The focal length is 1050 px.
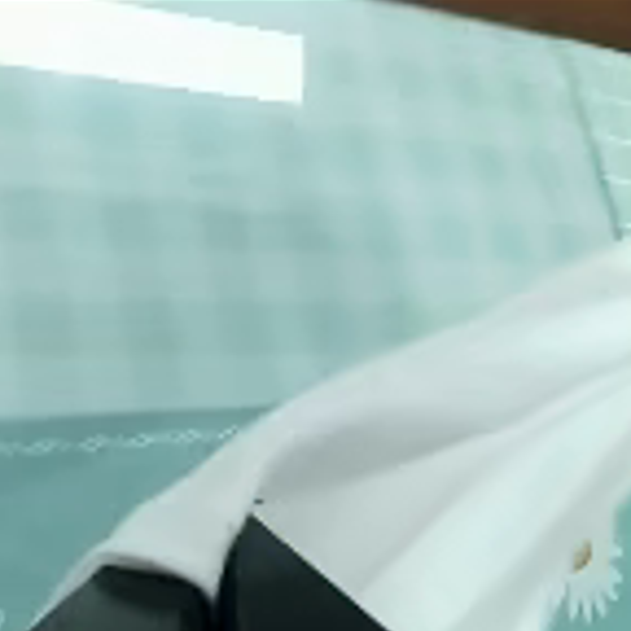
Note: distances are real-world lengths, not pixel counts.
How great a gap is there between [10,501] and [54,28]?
1.105 feet

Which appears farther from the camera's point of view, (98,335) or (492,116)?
(492,116)

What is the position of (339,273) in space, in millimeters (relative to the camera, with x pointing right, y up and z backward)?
(18, 31, -810)

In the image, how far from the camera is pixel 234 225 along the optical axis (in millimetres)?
761

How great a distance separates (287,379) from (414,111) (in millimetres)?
310

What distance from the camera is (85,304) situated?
65.8cm

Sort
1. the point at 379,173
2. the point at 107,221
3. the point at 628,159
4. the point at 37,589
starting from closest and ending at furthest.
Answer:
the point at 37,589
the point at 107,221
the point at 379,173
the point at 628,159

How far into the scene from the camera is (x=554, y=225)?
1.004 meters

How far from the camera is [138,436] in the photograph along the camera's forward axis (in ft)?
2.124

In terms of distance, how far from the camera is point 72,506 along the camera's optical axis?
601 mm

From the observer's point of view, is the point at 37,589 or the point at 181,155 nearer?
the point at 37,589

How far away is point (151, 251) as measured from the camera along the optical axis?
0.706 meters

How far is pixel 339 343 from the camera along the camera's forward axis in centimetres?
78.4

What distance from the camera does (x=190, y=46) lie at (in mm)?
795

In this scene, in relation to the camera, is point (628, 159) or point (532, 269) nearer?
point (532, 269)

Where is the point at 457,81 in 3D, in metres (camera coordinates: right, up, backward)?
(0.128, 0.213, -0.987)

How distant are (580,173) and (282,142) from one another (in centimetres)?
36.9

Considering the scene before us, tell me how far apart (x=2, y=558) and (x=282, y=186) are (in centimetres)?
36.6

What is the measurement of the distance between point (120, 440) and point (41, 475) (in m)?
0.060

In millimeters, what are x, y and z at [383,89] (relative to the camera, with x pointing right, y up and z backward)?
(57, 192, -918)

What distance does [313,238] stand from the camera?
31.71 inches

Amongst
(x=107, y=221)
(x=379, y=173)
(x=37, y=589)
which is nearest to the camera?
(x=37, y=589)

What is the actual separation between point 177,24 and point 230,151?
0.105m
